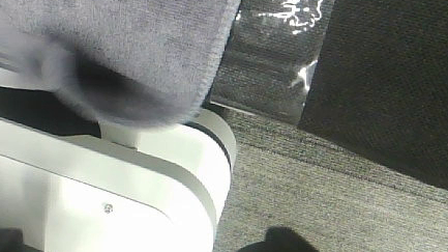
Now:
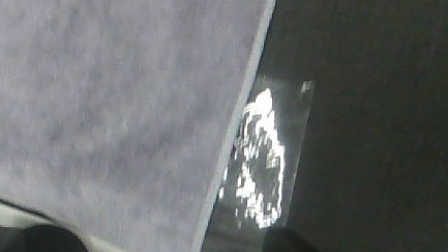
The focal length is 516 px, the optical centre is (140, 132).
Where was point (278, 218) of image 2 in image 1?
[318, 20]
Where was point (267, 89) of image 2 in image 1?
out of view
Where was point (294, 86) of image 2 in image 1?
out of view
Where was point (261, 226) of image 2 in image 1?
[295, 32]
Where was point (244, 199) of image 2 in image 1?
out of view
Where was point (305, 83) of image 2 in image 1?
out of view
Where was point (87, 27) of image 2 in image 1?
out of view
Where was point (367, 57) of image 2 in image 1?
out of view
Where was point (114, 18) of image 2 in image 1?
out of view
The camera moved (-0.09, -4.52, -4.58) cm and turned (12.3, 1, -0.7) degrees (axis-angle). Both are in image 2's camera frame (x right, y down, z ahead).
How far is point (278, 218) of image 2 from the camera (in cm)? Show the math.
Match in image 1: (318, 20)
Lens distortion: small
Without the rotation = (318, 20) rotated by (-12.3, -1, 0.7) degrees = (305, 135)
Disparity in y = 135 - 218 = -83 px
Pixels from centre = 135 - 132 = 3 px
Depth = (focal length * move down - pixels from centre * move ahead) / disparity = (516 * (-4.52) - 3 * (-4.58)) / (-83) = (-2332.32 - (-13.74)) / (-83) = -2318.58 / (-83) = 27.9 cm
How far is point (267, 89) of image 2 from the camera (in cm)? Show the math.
Match in image 1: out of view, so can't triangulate
Depth: about 28.6 cm
